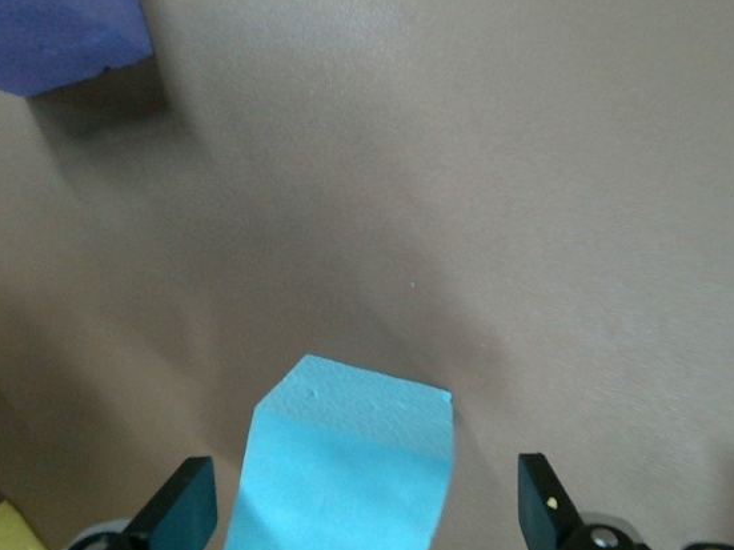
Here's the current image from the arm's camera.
how do i move the hand so it points straight at the purple block seen at (x=56, y=15), left/right and up/down
Round it. Spell it out.
Left four inches and up five inches.
Does the end effector need a leftward or rightward shift to align with the yellow block seen at (x=3, y=532)?
Left.
How far forward is the yellow block seen at (x=3, y=532), measured from the fingertips along where the gripper points? Round it. Spell it out.
Two inches.
Can you tell me the distance from the gripper's fingers to the light blue block seen at (x=347, y=472)? Round it. Spell it out.
One inch.
How far is the purple block seen at (x=56, y=15) from where the picture was taken? Round it. Spell it out.
Six inches.
wrist view, how much up or down to line the jaws with the yellow block seen at (x=3, y=532)? Round it. Spell it out.
Down two inches.
